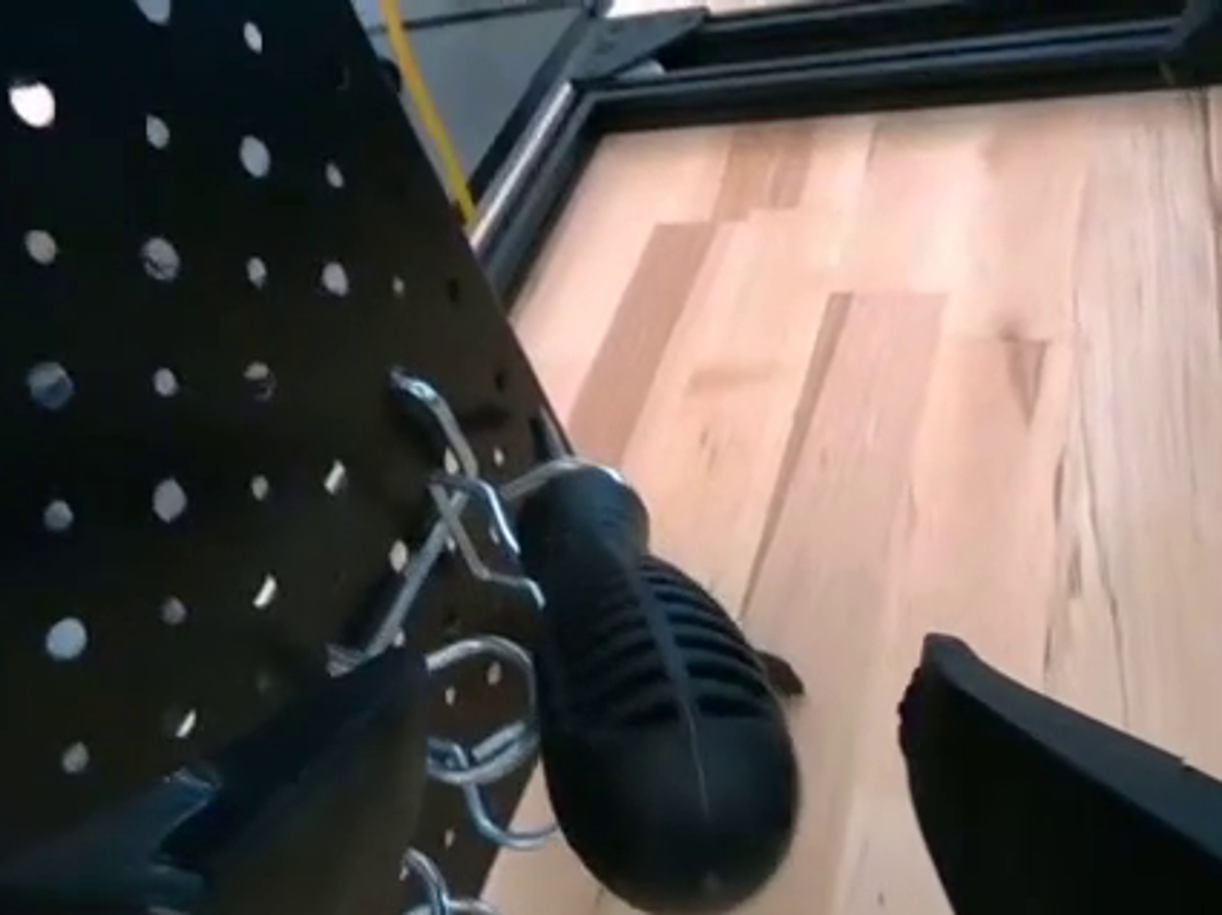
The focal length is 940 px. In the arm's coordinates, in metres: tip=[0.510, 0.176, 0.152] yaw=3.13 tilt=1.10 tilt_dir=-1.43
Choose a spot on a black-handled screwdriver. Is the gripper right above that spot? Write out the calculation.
Black-handled screwdriver: at (642, 706)
Spot straight below the gripper: (677, 689)
Offset right in the image ≈ -0.002 m
Offset up in the image ≈ -0.007 m
Image right, in the arm's axes = (cos(yaw), sin(yaw)) = (cos(3.13), sin(3.13)) = (-1.000, 0.012)
Image up, in the arm's axes = (-sin(yaw), cos(yaw)) = (-0.012, -1.000)
Move = offset right * image right + offset up * image up = -0.002 * (-1.000, 0.012) + (-0.007) * (-0.012, -1.000) = (0.002, 0.007) m
New position = tip + move = (0.510, 0.176) + (0.002, 0.007) = (0.512, 0.183) m
Distance to move = sqrt(0.002^2 + 0.007^2) = 0.007 m
Lined up (within 0.02 m)? 0.007 < 0.02, so yes
